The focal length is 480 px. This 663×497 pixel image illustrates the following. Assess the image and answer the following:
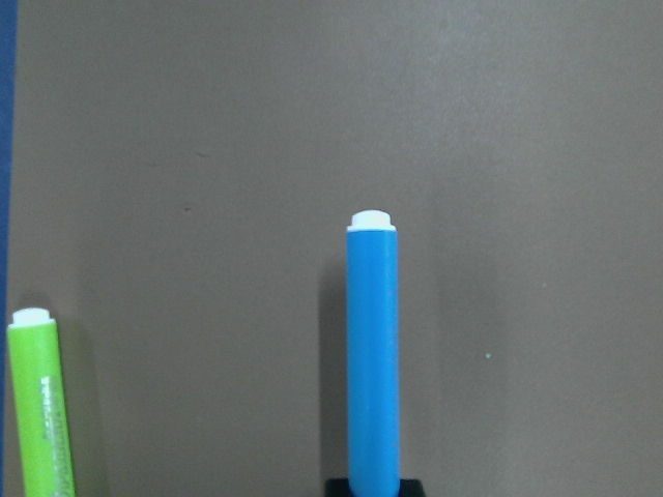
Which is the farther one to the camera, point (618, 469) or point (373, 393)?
point (618, 469)

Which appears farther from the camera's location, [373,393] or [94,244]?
[94,244]

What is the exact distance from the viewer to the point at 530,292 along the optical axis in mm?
180

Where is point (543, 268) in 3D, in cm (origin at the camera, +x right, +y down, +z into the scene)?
(8.0, 0.8, 18.1)

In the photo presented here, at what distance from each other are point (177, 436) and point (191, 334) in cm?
3.8

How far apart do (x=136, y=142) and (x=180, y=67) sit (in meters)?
0.04

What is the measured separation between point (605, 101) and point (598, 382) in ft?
0.35

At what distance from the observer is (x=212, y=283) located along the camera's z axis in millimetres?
183

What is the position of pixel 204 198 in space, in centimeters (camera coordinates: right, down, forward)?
(-4.9, -1.9, 18.6)

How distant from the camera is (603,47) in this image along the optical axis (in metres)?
0.19

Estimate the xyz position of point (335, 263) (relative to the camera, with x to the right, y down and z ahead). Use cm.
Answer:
(0.1, 0.6, 18.2)

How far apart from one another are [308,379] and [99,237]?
9.7 centimetres

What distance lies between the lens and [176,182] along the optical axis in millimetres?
187

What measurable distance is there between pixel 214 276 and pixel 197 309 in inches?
0.55

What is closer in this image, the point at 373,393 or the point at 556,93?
the point at 373,393

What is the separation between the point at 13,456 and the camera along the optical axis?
179mm

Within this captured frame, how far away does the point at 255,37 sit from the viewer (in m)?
0.19

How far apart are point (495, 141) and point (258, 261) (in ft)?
0.34

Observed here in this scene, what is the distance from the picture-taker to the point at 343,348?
0.18m

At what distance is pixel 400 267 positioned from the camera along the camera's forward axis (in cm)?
18.1

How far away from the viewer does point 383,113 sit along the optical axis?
0.19m
